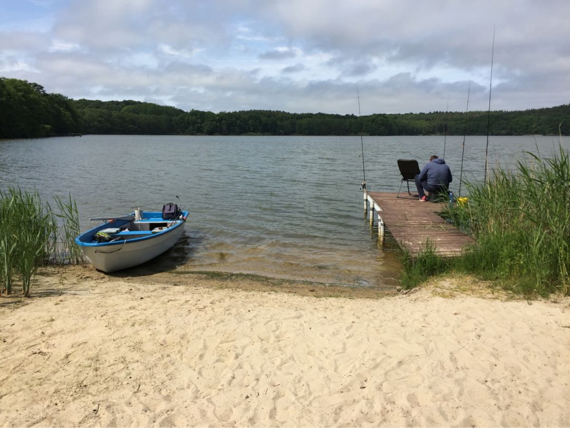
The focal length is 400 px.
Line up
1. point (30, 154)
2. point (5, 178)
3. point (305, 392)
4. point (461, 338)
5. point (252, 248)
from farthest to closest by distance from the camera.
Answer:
point (30, 154) > point (5, 178) > point (252, 248) > point (461, 338) > point (305, 392)

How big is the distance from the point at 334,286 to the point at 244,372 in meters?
3.54

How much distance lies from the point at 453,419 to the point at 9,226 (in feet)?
19.9

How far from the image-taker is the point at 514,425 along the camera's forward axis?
2865 mm

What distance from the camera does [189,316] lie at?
4.87m

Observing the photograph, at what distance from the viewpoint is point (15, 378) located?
343 centimetres

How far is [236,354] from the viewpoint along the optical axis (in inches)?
155

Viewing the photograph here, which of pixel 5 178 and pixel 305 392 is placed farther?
pixel 5 178

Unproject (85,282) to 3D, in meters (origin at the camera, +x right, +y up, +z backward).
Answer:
(-3.31, -1.14, -6.59)

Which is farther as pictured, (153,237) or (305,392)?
(153,237)

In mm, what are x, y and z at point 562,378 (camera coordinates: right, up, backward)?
(2360, -1397, -3373)

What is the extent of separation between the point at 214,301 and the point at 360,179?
17.6 metres

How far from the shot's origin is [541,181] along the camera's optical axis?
5.71 metres

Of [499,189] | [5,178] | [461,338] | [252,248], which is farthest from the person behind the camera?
[5,178]

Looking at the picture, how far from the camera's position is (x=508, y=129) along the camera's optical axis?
54.9 meters

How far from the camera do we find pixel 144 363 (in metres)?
3.74

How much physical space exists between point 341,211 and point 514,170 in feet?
20.9

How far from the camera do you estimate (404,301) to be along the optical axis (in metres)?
5.59

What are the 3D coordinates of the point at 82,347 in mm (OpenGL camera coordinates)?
(-2040, -1340, -3992)

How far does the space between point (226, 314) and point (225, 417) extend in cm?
197

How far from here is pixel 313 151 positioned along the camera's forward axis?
150ft

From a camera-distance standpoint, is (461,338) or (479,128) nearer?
(461,338)

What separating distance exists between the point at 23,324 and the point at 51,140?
70501 millimetres
